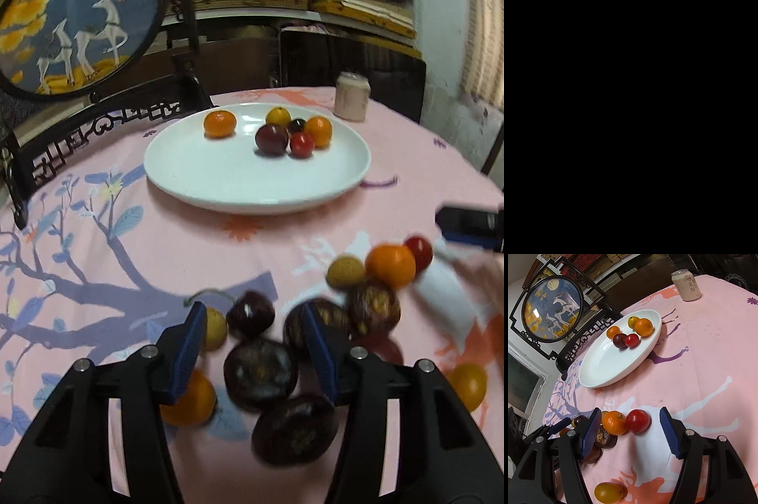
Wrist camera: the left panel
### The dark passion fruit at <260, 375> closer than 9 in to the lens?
Yes

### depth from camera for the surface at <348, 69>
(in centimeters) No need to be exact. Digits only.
158

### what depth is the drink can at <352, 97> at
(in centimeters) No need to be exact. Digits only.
33

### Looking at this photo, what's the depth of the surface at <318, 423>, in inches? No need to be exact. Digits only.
3

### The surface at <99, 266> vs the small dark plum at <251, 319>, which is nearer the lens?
small dark plum at <251, 319>

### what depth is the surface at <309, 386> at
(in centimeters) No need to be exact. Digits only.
12

